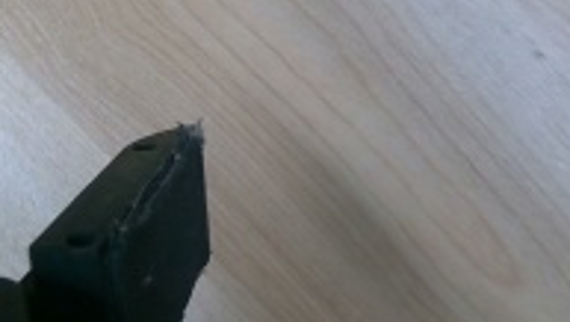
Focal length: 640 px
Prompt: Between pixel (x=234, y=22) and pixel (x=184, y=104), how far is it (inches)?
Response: Approximately 0.9 in.

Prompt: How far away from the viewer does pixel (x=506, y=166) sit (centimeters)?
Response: Approximately 14.4 cm.

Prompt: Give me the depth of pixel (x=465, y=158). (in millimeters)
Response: Approximately 144 mm.

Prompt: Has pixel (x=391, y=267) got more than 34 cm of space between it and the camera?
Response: No.

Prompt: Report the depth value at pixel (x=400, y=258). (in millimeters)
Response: Approximately 143 mm.

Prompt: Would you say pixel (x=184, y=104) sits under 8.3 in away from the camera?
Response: Yes.

